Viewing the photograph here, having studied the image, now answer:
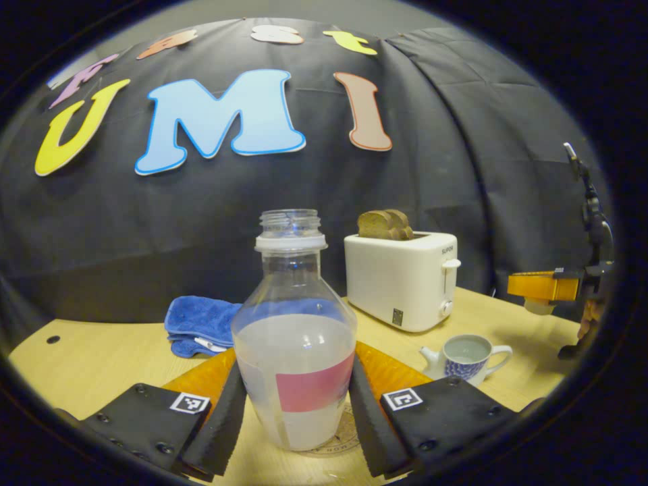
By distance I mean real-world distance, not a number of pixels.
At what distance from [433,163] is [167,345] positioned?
2.808ft

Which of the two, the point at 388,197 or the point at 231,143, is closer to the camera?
the point at 231,143

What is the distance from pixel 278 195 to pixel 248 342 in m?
0.413

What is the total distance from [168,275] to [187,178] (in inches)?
10.07

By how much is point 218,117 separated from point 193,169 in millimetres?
167

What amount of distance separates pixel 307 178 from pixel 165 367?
528 millimetres

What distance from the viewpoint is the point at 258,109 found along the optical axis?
0.415 metres

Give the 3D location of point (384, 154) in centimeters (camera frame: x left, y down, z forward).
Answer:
(-16.7, -26.2, 51.4)

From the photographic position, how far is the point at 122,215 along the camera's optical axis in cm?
33.8

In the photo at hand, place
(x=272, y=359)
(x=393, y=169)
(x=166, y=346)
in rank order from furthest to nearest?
(x=393, y=169)
(x=166, y=346)
(x=272, y=359)

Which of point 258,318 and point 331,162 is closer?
point 258,318

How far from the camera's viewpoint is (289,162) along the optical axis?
1.482 ft

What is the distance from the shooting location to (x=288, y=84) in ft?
1.416

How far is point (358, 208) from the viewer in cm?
49.7

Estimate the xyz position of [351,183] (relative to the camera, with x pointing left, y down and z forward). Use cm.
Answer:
(-6.7, -15.7, 48.8)

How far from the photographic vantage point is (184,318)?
34.5 centimetres

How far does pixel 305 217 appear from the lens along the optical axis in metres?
0.094

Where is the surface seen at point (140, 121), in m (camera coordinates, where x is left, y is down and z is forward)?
(0.459, -0.378, 0.321)

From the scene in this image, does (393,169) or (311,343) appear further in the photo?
(393,169)

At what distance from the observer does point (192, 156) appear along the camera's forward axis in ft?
1.257

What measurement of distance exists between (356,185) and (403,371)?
18.40 inches

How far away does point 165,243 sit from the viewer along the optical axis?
1.250 feet

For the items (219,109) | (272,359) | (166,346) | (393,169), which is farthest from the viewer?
(393,169)
